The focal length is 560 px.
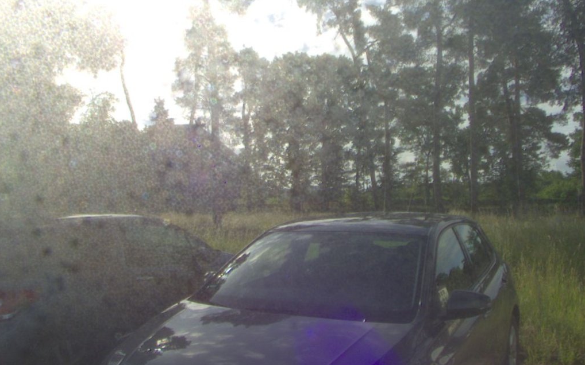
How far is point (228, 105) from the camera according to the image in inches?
2389

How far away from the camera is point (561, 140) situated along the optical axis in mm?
48544

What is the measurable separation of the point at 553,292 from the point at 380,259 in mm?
3345

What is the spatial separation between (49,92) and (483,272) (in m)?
16.7

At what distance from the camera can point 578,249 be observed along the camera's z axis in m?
10.4

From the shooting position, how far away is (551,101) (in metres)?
45.3

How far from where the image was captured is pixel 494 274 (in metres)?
4.23

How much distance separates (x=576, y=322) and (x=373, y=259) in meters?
2.49

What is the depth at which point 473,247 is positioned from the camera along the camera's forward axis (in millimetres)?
4237

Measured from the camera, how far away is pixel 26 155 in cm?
1830

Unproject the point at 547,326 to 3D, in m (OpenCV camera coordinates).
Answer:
(2.58, 1.42, 5.88)

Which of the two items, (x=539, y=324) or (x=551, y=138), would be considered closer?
(x=539, y=324)

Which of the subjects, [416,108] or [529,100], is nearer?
[529,100]

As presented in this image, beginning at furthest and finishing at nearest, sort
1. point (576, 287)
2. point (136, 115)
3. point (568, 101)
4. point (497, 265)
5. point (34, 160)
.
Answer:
point (136, 115) → point (568, 101) → point (34, 160) → point (576, 287) → point (497, 265)

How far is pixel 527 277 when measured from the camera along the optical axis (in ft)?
25.5

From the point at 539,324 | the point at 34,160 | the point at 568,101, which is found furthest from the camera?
the point at 568,101

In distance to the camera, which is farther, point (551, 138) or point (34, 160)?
point (551, 138)

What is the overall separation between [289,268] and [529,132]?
52.3 meters

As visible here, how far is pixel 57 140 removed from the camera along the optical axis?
694 inches

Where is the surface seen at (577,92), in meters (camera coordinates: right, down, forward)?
(18.81, -5.66, 39.54)

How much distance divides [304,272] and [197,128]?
55.9 m

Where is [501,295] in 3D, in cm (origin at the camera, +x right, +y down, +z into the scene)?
(146, 77, 405)

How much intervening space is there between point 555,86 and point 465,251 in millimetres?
40520
